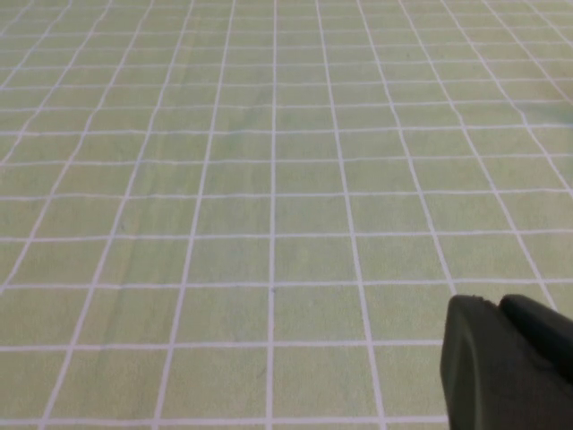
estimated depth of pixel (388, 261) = 34 cm
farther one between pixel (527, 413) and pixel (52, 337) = pixel (52, 337)
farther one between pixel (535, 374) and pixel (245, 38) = pixel (245, 38)
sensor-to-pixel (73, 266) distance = 34 cm
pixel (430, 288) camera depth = 32 cm
